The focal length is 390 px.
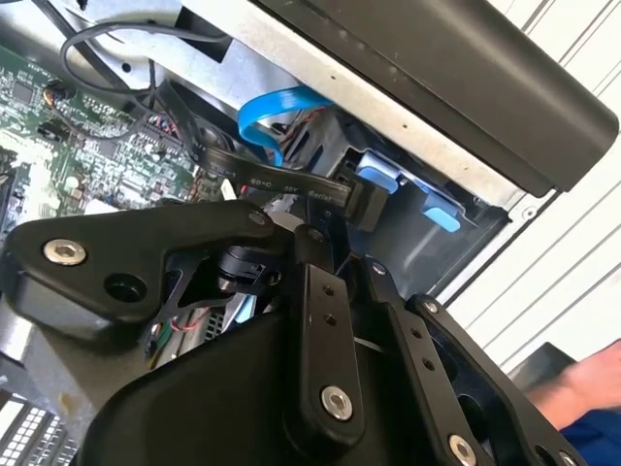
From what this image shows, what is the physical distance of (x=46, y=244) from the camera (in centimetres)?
6.9

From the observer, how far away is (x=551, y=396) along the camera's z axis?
24.62 inches

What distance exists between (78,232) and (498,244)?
14.0 cm

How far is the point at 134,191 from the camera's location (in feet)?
0.945

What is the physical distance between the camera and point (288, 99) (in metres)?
0.124

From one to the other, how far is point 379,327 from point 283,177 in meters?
0.048

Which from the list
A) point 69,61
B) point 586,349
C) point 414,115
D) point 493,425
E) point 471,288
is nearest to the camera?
point 493,425

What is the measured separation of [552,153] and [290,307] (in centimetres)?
10.5

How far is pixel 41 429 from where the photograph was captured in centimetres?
33.7

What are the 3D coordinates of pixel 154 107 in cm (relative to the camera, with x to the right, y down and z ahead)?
(-10.3, -8.3, 25.6)

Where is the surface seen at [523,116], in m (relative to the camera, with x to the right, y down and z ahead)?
(0.070, -0.037, 0.124)

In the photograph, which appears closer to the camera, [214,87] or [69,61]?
[214,87]

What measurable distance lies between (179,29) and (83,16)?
0.042 metres

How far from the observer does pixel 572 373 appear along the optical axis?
24.64 inches

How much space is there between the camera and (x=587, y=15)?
0.261 metres

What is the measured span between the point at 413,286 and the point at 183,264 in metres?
0.125

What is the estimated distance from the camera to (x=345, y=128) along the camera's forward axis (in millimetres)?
153

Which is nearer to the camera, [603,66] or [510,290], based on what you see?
[603,66]

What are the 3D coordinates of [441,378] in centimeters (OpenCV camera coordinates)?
(2.9, 3.2, 8.3)

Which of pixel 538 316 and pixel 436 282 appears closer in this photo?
pixel 436 282

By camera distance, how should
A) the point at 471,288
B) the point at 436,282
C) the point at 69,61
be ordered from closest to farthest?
the point at 436,282
the point at 69,61
the point at 471,288

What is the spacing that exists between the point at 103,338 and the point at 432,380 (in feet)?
0.213

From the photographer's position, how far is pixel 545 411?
614 millimetres
